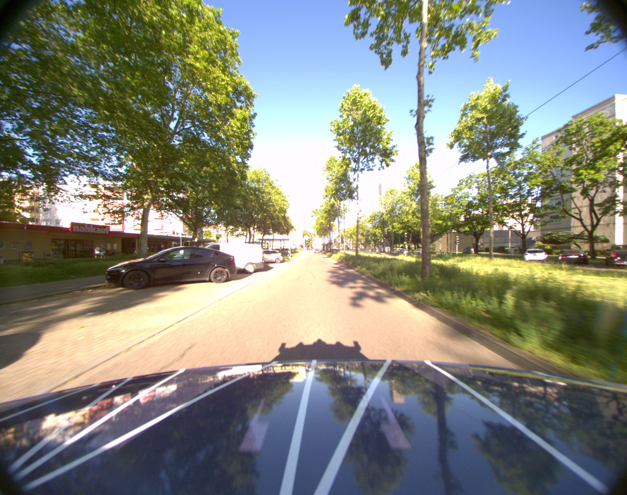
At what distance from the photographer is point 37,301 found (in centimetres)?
638

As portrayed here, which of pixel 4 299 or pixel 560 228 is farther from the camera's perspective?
pixel 560 228

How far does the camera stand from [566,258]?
787 inches

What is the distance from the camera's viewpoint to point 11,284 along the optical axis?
804cm

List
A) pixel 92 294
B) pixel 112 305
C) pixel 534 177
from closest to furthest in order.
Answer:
1. pixel 112 305
2. pixel 92 294
3. pixel 534 177

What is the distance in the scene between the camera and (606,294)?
6.74m

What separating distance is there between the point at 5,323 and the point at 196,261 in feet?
16.0

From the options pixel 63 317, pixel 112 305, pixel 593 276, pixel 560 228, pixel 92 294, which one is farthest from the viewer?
pixel 560 228

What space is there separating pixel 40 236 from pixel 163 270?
29.7 meters

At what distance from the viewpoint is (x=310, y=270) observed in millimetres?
16256

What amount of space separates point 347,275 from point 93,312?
10.5 metres

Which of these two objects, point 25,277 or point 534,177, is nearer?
point 25,277

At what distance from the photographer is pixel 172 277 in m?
8.68

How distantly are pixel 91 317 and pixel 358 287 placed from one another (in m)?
8.19

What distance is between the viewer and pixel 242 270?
13.3m

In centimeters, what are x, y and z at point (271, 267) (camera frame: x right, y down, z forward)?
(-368, 153, 1868)

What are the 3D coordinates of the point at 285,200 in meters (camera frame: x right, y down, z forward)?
(-5.84, -9.77, 43.96)

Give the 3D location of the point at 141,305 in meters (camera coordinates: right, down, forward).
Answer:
(-5.14, 1.65, 6.53)

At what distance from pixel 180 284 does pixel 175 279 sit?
11.3 inches

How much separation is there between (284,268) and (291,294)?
10802 mm

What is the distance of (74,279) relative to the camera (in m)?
10.9

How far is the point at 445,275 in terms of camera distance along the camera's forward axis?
8004 mm

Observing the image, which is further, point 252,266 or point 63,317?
point 252,266
